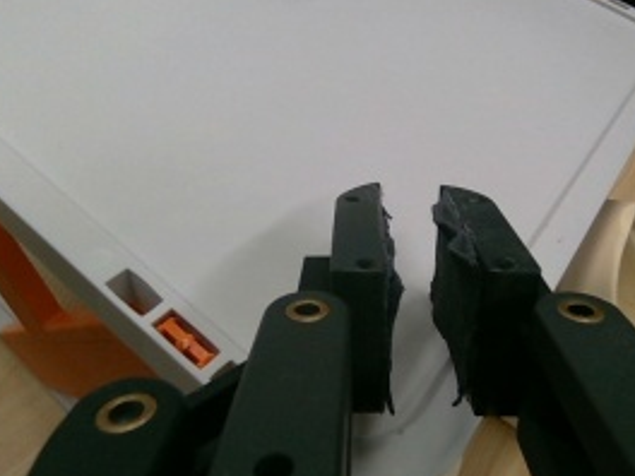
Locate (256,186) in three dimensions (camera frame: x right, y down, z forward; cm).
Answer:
(-1.4, -1.2, 12.1)

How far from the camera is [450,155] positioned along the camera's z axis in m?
0.139

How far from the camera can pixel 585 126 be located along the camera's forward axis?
0.514 feet

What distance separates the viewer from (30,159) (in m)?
0.116

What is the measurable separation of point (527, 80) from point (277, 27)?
0.276 feet

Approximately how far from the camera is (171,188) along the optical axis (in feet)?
0.384

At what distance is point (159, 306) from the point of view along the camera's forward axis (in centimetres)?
9.5

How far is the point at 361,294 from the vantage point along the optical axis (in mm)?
73

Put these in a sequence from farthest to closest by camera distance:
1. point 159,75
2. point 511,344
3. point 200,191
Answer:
point 159,75
point 200,191
point 511,344

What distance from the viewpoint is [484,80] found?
16.4 cm

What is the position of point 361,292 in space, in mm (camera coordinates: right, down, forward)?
(6, 8, 73)

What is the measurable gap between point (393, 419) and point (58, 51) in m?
0.124

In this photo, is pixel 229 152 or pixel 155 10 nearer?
pixel 229 152

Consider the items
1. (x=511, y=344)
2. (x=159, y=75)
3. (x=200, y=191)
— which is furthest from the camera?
(x=159, y=75)

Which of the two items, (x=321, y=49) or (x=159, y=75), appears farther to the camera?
(x=321, y=49)

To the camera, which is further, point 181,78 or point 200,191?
point 181,78

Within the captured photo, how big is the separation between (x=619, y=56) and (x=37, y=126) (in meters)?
0.197

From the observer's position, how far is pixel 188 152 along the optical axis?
0.408ft

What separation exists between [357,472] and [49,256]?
0.227 feet

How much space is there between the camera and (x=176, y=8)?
161 millimetres

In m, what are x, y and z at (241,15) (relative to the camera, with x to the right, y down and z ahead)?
(-0.024, -0.070, 0.164)

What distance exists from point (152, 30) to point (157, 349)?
10.2 centimetres

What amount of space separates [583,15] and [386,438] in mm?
203
